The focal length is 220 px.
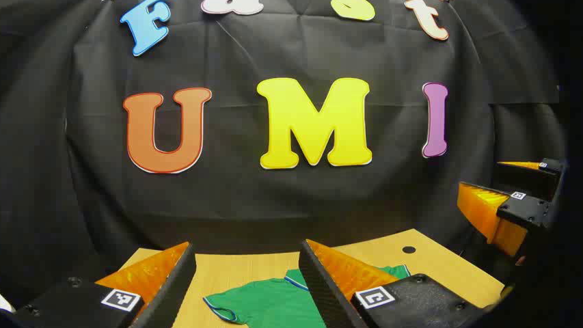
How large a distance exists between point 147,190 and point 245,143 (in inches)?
13.65

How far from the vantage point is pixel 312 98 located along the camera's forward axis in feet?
2.036

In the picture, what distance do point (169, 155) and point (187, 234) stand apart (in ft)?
0.949

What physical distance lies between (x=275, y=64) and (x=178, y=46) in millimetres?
336

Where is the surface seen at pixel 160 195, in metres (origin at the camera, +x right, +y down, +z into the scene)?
(-0.389, 0.111, 0.565)

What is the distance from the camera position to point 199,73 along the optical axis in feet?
1.885

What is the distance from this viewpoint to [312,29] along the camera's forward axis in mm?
601

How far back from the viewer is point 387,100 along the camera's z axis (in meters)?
0.662

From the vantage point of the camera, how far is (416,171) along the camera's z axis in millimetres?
694

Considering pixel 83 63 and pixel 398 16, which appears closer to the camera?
pixel 83 63

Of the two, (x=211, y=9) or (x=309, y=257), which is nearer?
(x=309, y=257)

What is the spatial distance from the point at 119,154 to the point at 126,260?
45.7 centimetres

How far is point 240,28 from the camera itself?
572 mm

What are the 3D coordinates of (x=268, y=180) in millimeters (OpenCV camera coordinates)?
(-65, 54, 617)

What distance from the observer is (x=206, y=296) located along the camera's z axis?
0.409 meters

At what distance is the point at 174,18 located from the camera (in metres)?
0.527

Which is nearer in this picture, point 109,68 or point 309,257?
point 309,257
